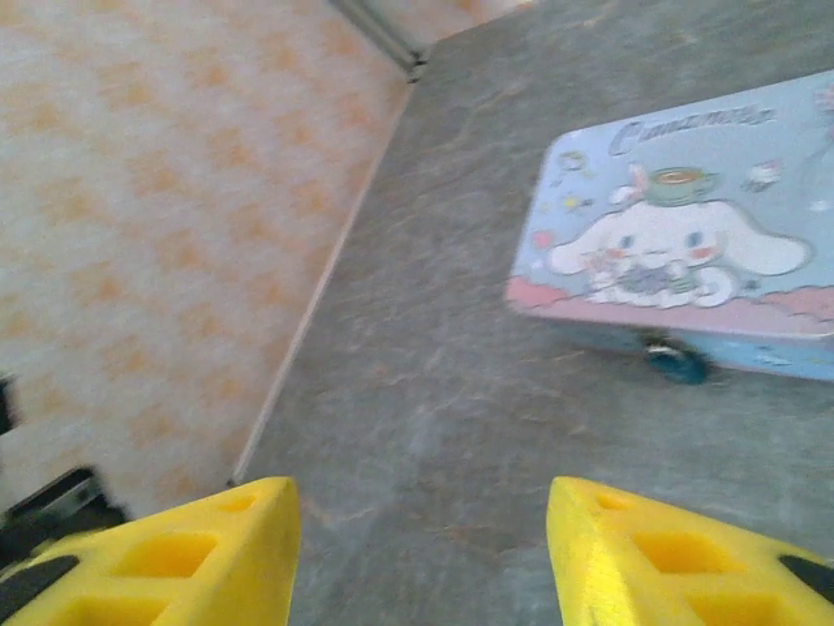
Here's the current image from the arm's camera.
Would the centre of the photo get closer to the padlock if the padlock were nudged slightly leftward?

yes

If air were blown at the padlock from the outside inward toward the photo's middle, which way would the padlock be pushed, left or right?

left

